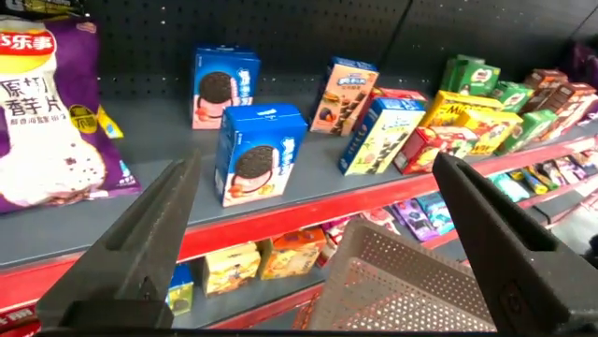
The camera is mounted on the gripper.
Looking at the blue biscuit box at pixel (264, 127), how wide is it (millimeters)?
I'd estimate 106 millimeters.

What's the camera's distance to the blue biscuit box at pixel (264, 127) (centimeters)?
The blue biscuit box at pixel (264, 127) sits about 36.4 centimeters away.

